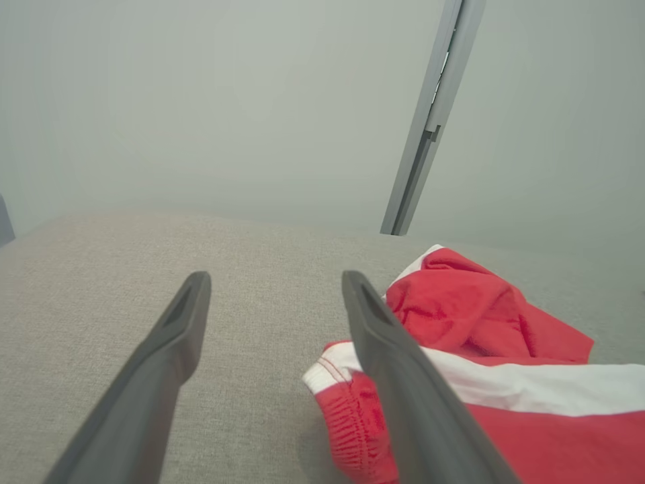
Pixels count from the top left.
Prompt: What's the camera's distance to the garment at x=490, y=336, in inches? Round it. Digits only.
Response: 10

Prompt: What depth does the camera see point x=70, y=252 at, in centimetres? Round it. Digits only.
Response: 34

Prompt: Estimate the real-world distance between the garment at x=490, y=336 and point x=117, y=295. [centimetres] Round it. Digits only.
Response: 31

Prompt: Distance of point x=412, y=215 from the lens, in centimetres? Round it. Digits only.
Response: 80

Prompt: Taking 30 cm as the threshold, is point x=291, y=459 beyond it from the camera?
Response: No.

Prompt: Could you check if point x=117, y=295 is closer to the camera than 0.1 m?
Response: No.

